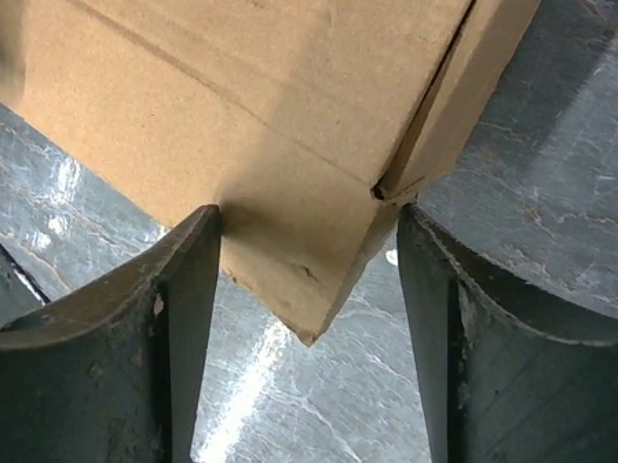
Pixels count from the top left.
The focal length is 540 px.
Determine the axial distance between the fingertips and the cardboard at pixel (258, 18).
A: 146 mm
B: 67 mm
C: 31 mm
C

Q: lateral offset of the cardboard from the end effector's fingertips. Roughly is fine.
Left: 12 mm.

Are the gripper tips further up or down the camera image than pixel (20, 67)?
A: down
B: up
A

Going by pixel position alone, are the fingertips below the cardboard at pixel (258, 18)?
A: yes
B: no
A

